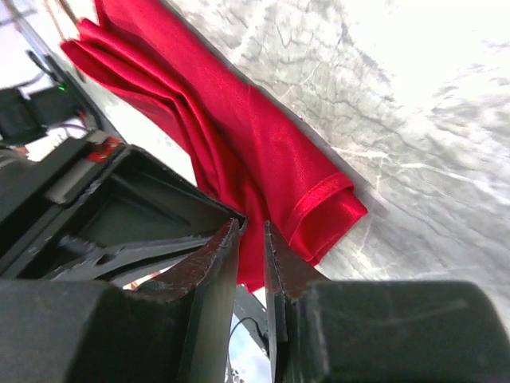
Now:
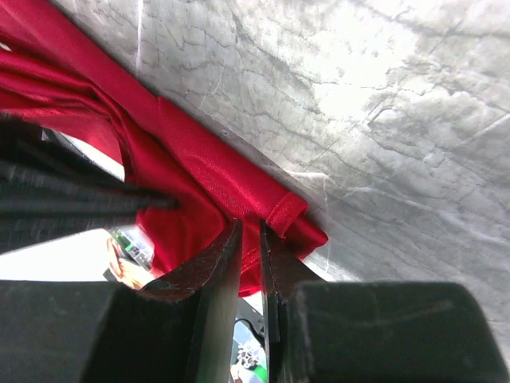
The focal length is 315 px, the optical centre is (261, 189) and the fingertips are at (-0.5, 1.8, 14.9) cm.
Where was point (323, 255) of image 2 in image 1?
[361, 233]
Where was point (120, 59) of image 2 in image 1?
[218, 52]
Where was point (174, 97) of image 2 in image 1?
[262, 86]
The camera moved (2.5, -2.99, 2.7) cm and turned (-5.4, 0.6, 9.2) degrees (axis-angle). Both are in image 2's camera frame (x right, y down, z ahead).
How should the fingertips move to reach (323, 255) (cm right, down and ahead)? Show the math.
In image 1: (361, 233)
Lens distortion: small
Without the rotation = (361, 233) rotated by (5.4, -0.6, -9.2) degrees = (360, 187)
Disparity in y = 187 − 255 = -68 px
Pixels from centre = 187 − 189 = -2 px
Depth = (focal length × move down − pixels from centre × move ahead) ÷ disparity = (315 × (-2.99) − (-2) × 2.7) ÷ (-68) = (-941.85 − (-5.4)) ÷ (-68) = -936.45 ÷ (-68) = 13.8 cm
Right of the camera = (x − centre x) × depth ÷ focal length = (323 − 261) × 13.8 ÷ 315 = 2.7 cm
Down from the camera = (y − centre y) × depth ÷ focal length = (255 − 189) × 13.8 ÷ 315 = 2.9 cm
From the fingertips = (right, down, depth) − fingertips = (2.7, 2.9, 13.8) − (-0.5, 1.8, 14.9) = (3.2, 1.1, -1.1) cm
Between the fingers? maybe
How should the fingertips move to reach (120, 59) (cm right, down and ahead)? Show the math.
In image 1: (218, 52)
Lens distortion: small
Without the rotation = (218, 52) rotated by (5.4, -0.6, -9.2) degrees = (188, 24)
Disparity in x = 188 − 120 = 68 px
Pixels from centre = 188 − 261 = -73 px
Depth = (focal length × move right − pixels from centre × move ahead) ÷ disparity = (315 × 2.5 − (-73) × 2.7) ÷ 68 = (787.5 − (-197.1)) ÷ 68 = 984.6 ÷ 68 = 14.5 cm
Right of the camera = (x − centre x) × depth ÷ focal length = (120 − 261) × 14.5 ÷ 315 = -6.5 cm
Down from the camera = (y − centre y) × depth ÷ focal length = (59 − 189) × 14.5 ÷ 315 = -6.0 cm
From the fingertips = (right, down, depth) − fingertips = (-6.5, -6.0, 14.5) − (-0.5, 1.8, 14.9) = (-6.0, -7.8, -0.4) cm
Between the fingers? no
